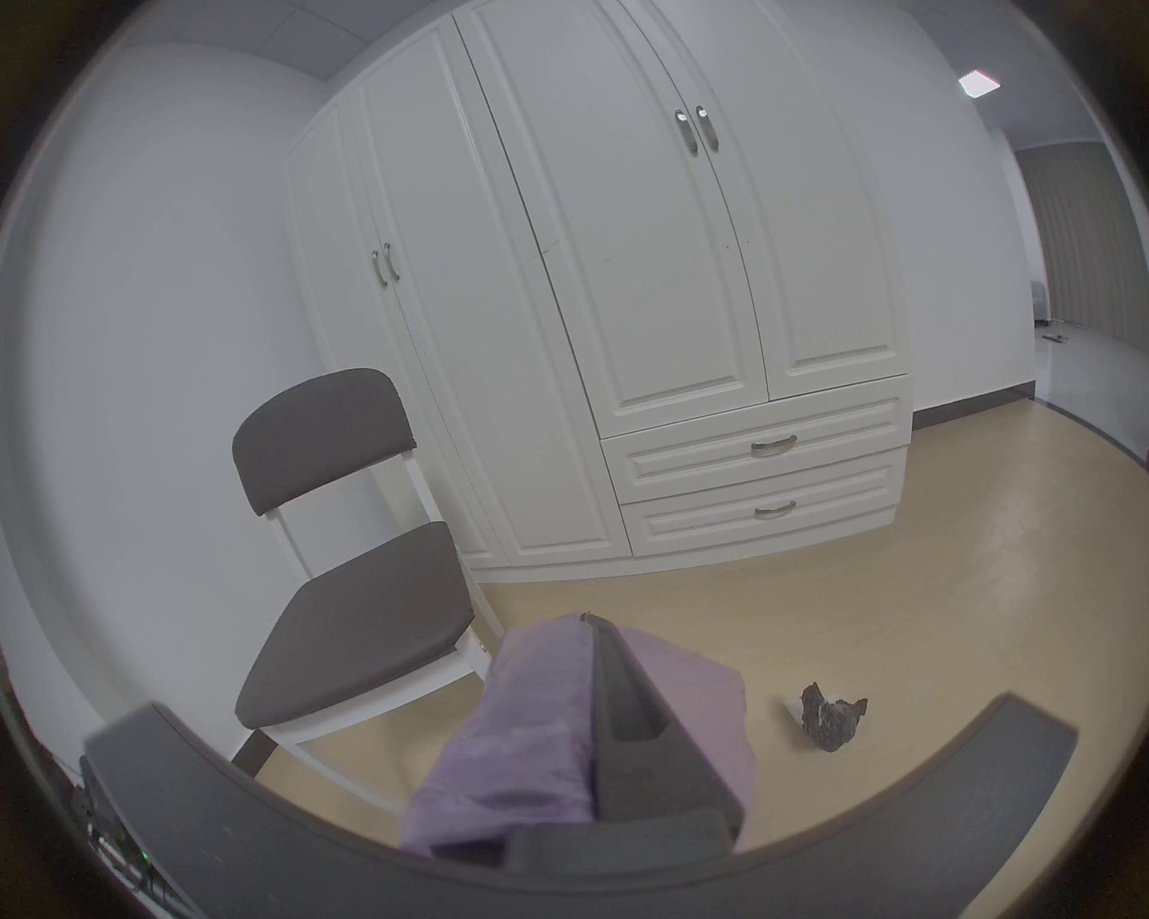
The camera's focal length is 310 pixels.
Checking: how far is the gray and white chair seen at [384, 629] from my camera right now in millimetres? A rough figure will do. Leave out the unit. 323
